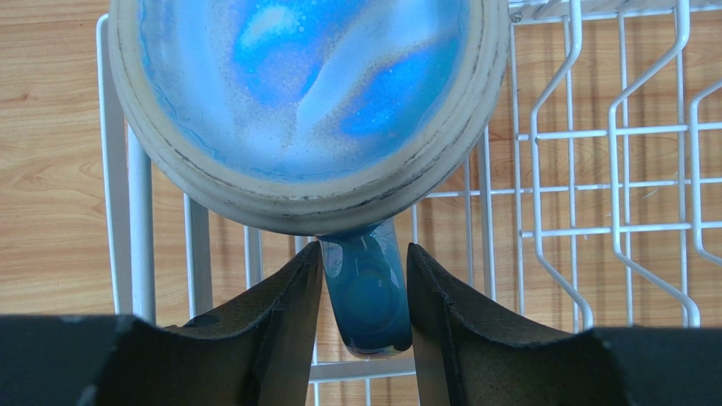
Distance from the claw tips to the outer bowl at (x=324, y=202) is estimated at 8 cm.
